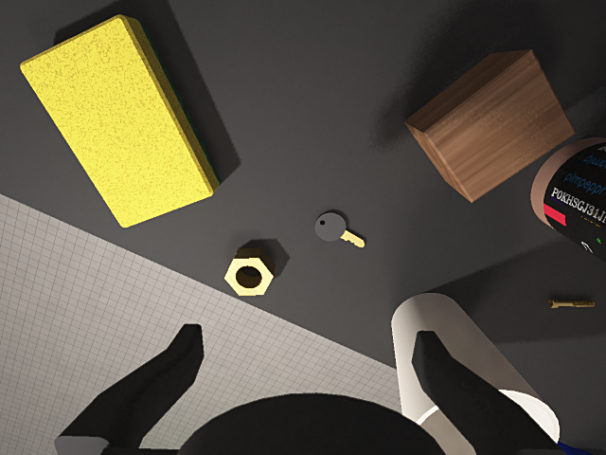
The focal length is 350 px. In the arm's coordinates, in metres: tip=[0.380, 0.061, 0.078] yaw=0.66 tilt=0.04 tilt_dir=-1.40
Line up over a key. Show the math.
Key: pixel (335, 228)
Spot straight below the gripper: (310, 233)
Offset right in the picture: about 0.018 m
Offset up in the picture: about 0.006 m
Picture right, in the arm's axes = (cos(yaw), sin(yaw)) = (cos(0.66), sin(0.66)) = (0.790, 0.613)
Picture up, in the arm's axes = (-sin(yaw), cos(yaw)) = (-0.613, 0.790)
Move = offset right * picture right + offset up * picture up = 0.018 * (0.790, 0.613) + 0.006 * (-0.613, 0.790) = (0.011, 0.016) m
New position = tip + move = (0.380, 0.061) + (0.011, 0.016) = (0.391, 0.077) m
Length of the move = sqrt(0.011^2 + 0.016^2) = 0.019 m
Lined up to begin with (within 0.02 m)? 0.019 < 0.02, so yes
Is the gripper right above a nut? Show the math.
Nut: pixel (248, 282)
Spot straight below the gripper: (310, 233)
Offset right in the picture: about -0.048 m
Offset up in the picture: about -0.040 m
Picture right, in the arm's axes = (cos(yaw), sin(yaw)) = (cos(0.66), sin(0.66)) = (0.790, 0.613)
Picture up, in the arm's axes = (-sin(yaw), cos(yaw)) = (-0.613, 0.790)
Move = offset right * picture right + offset up * picture up = -0.048 * (0.790, 0.613) + (-0.040) * (-0.613, 0.790) = (-0.013, -0.061) m
New position = tip + move = (0.380, 0.061) + (-0.013, -0.061) = (0.367, 0.000) m
Length of the move = sqrt((-0.013)^2 + (-0.061)^2) = 0.062 m
Lined up (within 0.02 m)? 0.062 >= 0.02, so no
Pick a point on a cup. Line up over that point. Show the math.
Cup: pixel (466, 352)
Spot straight below the gripper: (310, 233)
Offset right in the picture: about 0.096 m
Offset up in the picture: about -0.041 m
Picture right, in the arm's axes = (cos(yaw), sin(yaw)) = (cos(0.66), sin(0.66)) = (0.790, 0.613)
Picture up, in the arm's axes = (-sin(yaw), cos(yaw)) = (-0.613, 0.790)
Move = offset right * picture right + offset up * picture up = 0.096 * (0.790, 0.613) + (-0.041) * (-0.613, 0.790) = (0.101, 0.026) m
New position = tip + move = (0.380, 0.061) + (0.101, 0.026) = (0.481, 0.087) m
Length of the move = sqrt(0.101^2 + 0.026^2) = 0.104 m
Lined up to begin with (within 0.02 m)? 0.104 >= 0.02, so no
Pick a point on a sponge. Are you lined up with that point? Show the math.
Sponge: pixel (124, 119)
Spot straight below the gripper: (310, 233)
Offset right in the picture: about -0.115 m
Offset up in the picture: about 0.082 m
Picture right, in the arm's axes = (cos(yaw), sin(yaw)) = (cos(0.66), sin(0.66)) = (0.790, 0.613)
Picture up, in the arm's axes = (-sin(yaw), cos(yaw)) = (-0.613, 0.790)
Move = offset right * picture right + offset up * picture up = -0.115 * (0.790, 0.613) + 0.082 * (-0.613, 0.790) = (-0.141, -0.006) m
New position = tip + move = (0.380, 0.061) + (-0.141, -0.006) = (0.239, 0.055) m
Length of the move = sqrt((-0.141)^2 + (-0.006)^2) = 0.141 m
Lined up (within 0.02 m)? 0.141 >= 0.02, so no
